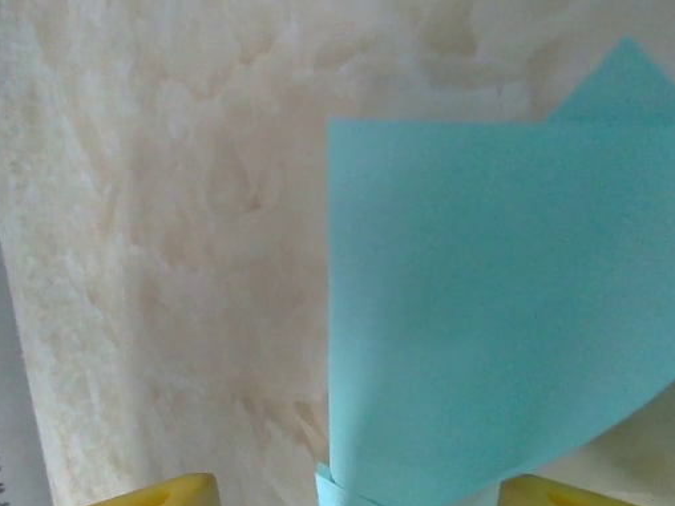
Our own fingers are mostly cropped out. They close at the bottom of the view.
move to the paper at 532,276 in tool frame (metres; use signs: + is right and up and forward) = [0.033, 0.033, 0.023]
